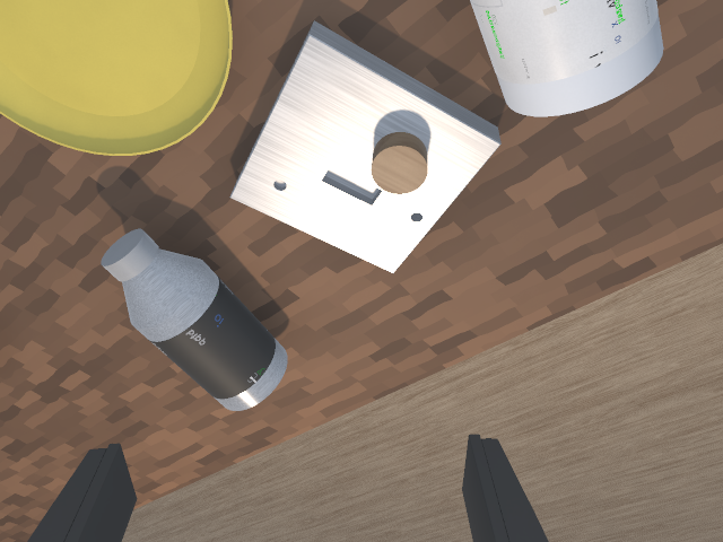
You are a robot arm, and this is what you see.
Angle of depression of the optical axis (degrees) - 48°
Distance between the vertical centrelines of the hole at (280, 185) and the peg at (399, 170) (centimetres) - 6.6 cm
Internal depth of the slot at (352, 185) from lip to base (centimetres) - 0.6 cm
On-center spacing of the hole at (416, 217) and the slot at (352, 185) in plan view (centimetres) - 4.0 cm
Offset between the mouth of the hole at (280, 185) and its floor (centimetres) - 0.3 cm
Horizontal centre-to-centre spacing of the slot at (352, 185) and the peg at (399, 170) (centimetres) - 3.1 cm
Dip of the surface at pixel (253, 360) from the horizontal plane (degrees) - 58°
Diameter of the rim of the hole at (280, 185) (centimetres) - 0.7 cm
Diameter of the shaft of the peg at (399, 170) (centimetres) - 2.7 cm
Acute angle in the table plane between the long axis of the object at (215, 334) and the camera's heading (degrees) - 33°
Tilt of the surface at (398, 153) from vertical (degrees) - 90°
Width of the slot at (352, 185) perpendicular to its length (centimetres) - 1.1 cm
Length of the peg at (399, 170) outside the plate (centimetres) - 1.3 cm
